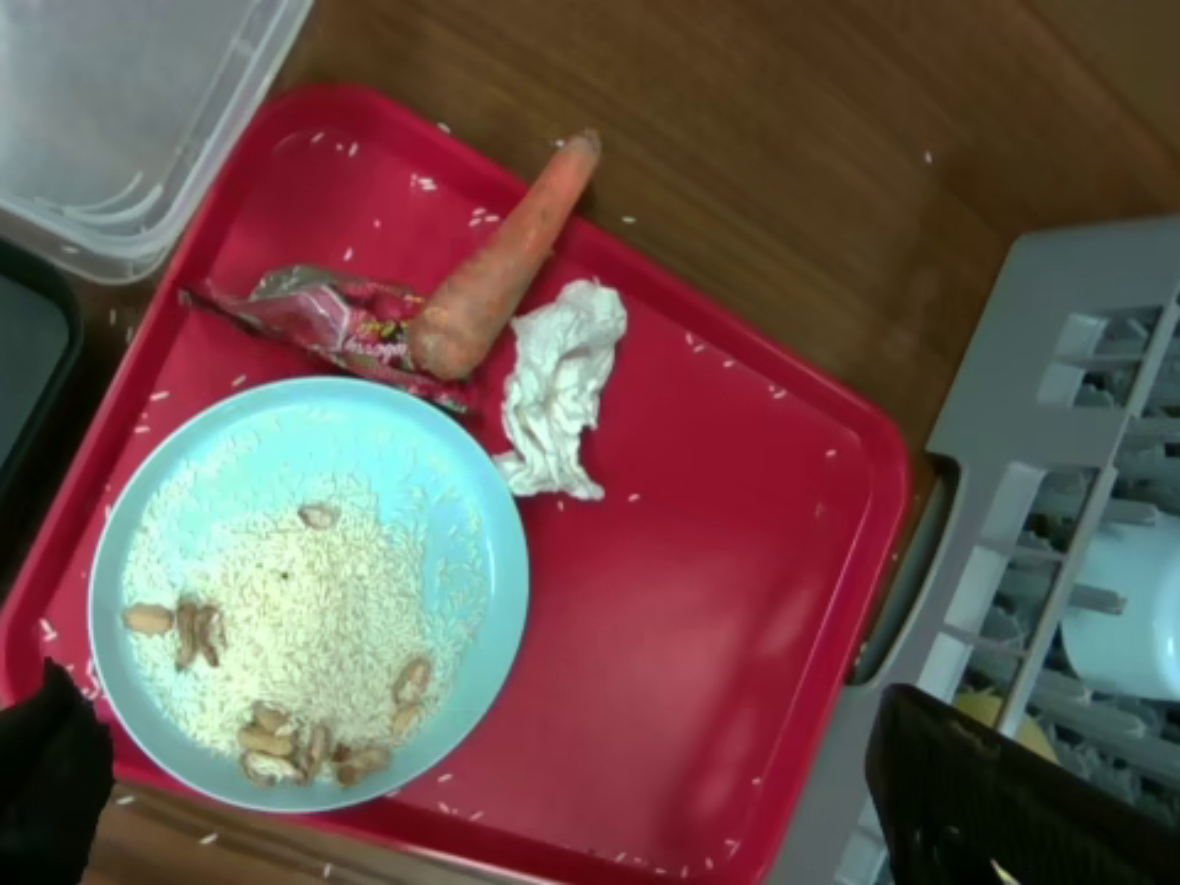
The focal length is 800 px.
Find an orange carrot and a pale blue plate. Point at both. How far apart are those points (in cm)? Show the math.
Orange carrot: at (500, 247), depth ≈ 34.4 cm
Pale blue plate: at (436, 480), depth ≈ 36.1 cm
Offset in the image plane ≈ 10.5 cm
Depth offset = 36.1 − 34.4 = 1.7 cm
Total distance = √(offset in the image plane² + depth offset²) = √(10.5² + 1.7²) = 10.6 cm
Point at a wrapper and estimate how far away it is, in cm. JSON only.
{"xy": [315, 313], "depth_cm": 34.1}
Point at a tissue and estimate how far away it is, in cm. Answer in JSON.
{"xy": [559, 392], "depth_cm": 36.1}
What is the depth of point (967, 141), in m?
0.486
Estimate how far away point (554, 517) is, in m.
0.393
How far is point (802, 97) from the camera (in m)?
0.440
